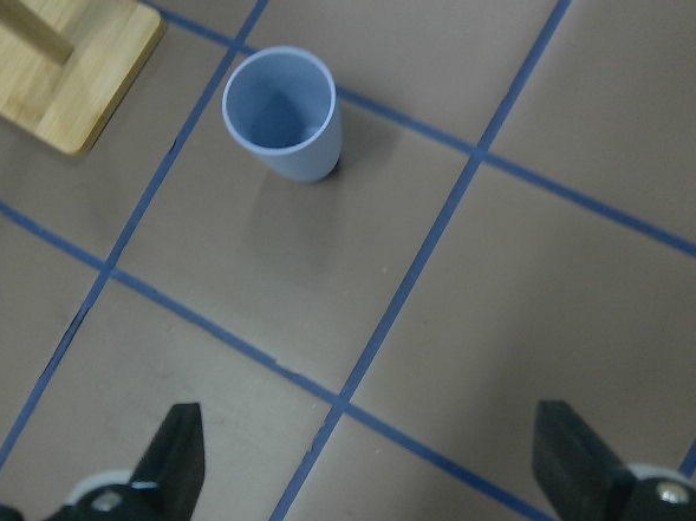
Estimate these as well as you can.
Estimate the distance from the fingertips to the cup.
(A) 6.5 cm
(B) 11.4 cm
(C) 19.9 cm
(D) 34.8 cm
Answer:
(D) 34.8 cm
